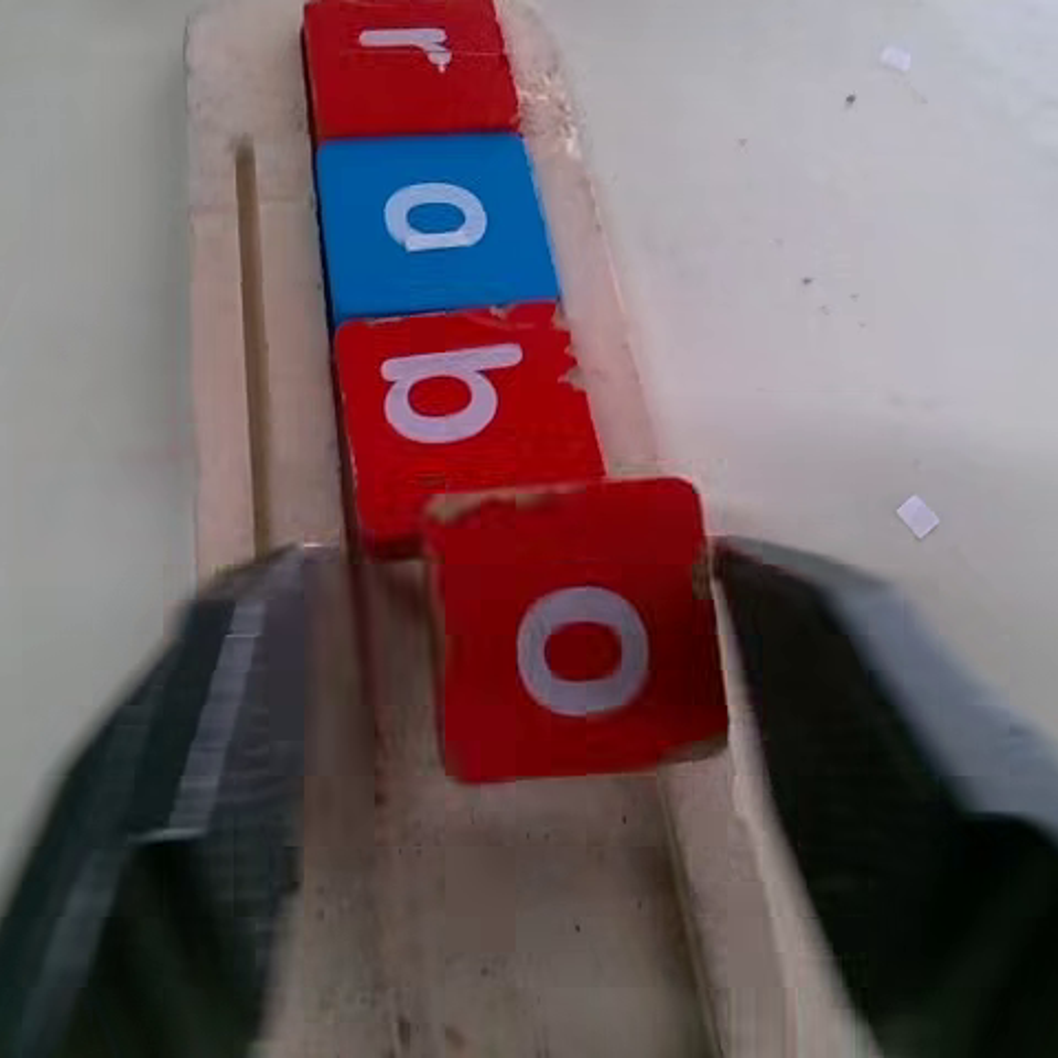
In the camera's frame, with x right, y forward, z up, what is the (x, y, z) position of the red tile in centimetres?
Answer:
(1.5, 9.4, -0.9)
